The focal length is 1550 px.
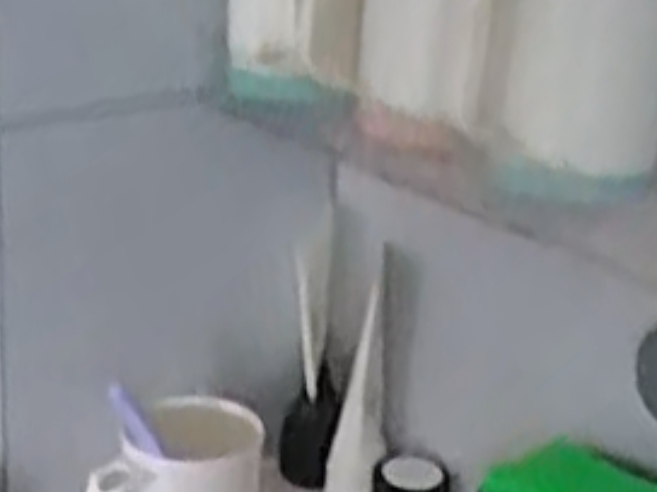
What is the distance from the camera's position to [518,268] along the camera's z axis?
93.3 centimetres

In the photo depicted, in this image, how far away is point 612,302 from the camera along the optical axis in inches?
37.48

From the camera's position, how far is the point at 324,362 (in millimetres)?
926

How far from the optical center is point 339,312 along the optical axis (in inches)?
36.13

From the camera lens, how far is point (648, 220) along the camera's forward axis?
0.68m

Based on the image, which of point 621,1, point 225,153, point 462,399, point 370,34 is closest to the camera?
point 621,1

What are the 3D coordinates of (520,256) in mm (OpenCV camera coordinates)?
(115, 7, 929)

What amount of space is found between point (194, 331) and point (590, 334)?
0.817ft

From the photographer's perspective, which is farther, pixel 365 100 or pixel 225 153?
pixel 225 153

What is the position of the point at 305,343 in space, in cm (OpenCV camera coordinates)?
(-1.3, 5.7, 91.0)

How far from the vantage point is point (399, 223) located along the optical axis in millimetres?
908

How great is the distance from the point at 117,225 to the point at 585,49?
286 mm

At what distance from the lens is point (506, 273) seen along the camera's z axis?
3.077 ft

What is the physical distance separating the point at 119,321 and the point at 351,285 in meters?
0.14

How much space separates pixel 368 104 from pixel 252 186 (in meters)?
0.16

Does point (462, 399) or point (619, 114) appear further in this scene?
point (462, 399)

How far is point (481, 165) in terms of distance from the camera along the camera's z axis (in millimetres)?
680

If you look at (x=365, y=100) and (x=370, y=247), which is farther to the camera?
(x=370, y=247)

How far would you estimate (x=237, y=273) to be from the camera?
88.4cm

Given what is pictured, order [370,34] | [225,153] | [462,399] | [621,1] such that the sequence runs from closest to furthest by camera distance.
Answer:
[621,1]
[370,34]
[225,153]
[462,399]

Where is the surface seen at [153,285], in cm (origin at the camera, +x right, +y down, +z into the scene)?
(-9.7, 2.2, 86.4)

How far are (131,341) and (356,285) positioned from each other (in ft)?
0.45

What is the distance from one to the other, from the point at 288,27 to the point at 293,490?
36.6 centimetres
